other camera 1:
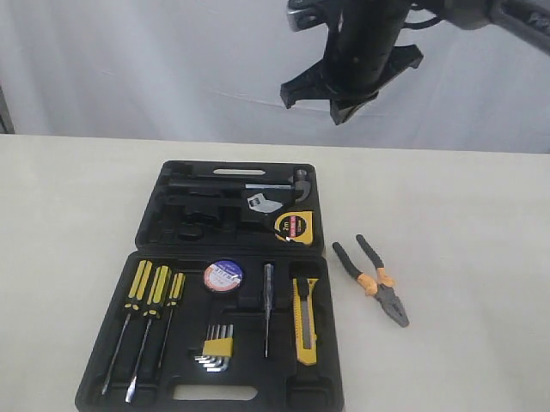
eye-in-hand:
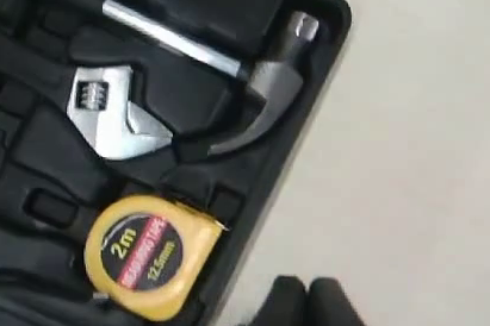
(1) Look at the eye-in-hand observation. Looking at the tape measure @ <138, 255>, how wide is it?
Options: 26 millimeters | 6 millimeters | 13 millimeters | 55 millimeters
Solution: 55 millimeters
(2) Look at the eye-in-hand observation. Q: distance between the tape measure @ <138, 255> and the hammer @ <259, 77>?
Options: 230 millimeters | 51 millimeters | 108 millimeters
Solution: 108 millimeters
